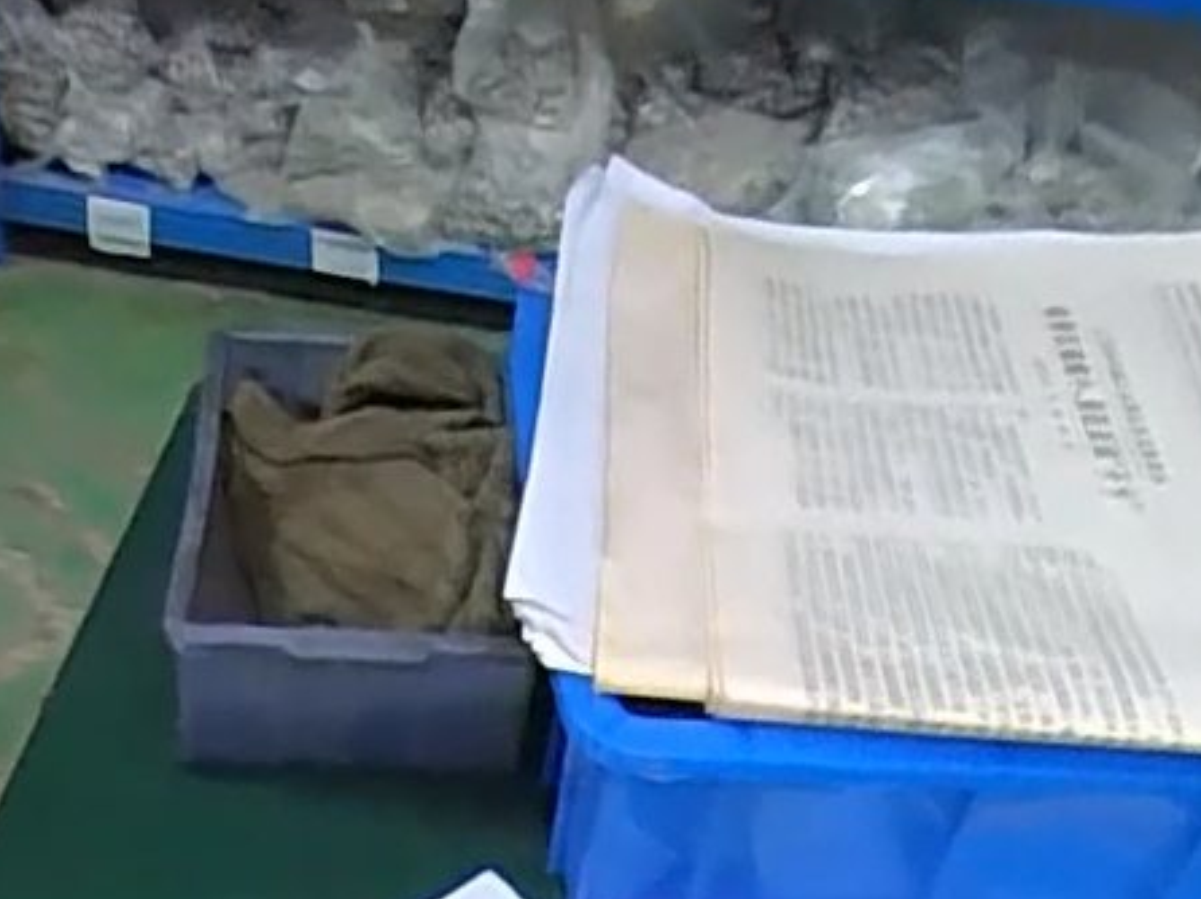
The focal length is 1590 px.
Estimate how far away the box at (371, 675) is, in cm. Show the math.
Endpoints: (346, 336), (346, 765)
Real size ≈ 12.4 cm
Size in pixels = 765 - 336 = 429 px
Depth = focal length × real size / size in pixels = 1590 × 12.4 / 429 = 46.0 cm
